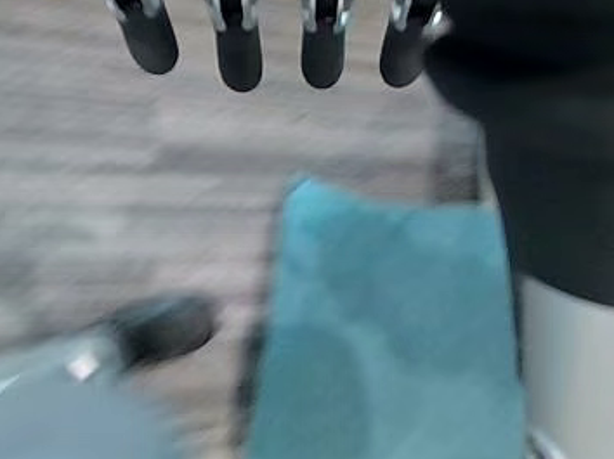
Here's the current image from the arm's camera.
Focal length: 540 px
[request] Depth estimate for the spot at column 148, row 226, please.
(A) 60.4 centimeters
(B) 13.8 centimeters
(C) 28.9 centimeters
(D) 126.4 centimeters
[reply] A
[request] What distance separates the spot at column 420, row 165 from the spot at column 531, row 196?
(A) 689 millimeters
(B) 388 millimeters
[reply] A
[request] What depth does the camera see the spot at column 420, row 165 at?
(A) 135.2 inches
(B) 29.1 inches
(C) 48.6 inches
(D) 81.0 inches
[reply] B
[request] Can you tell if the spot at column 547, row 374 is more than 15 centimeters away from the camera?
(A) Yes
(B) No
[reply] B
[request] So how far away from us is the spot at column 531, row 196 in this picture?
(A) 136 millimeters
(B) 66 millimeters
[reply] B
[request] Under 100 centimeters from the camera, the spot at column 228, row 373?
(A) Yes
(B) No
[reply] A
